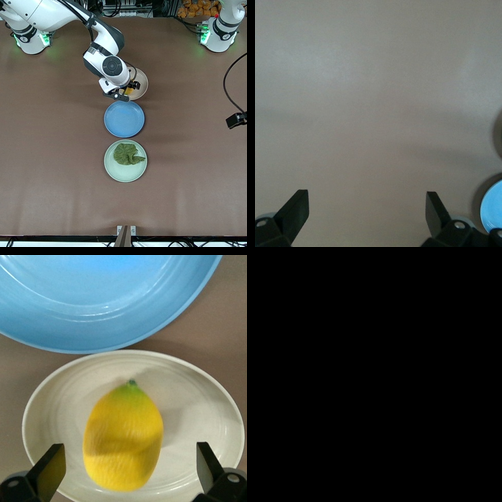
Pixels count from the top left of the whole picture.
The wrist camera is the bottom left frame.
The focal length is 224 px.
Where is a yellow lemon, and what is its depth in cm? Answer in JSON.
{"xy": [123, 439], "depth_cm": 16.2}
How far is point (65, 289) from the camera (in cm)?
15.4
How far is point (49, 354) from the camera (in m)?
0.19
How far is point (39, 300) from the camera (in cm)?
15.5
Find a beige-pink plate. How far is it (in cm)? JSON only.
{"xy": [208, 404], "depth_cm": 18.9}
